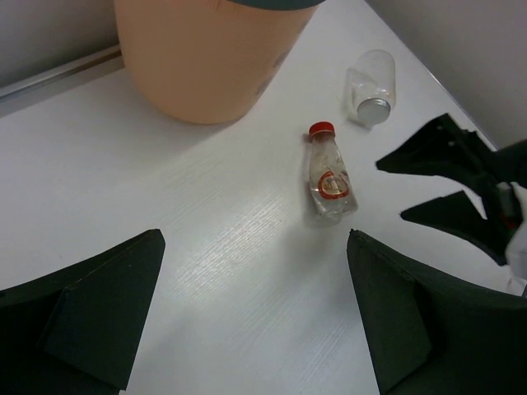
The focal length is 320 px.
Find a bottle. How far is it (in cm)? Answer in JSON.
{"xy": [330, 185], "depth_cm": 45.4}
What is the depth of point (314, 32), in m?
0.62
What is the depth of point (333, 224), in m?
0.49
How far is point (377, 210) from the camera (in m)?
0.53
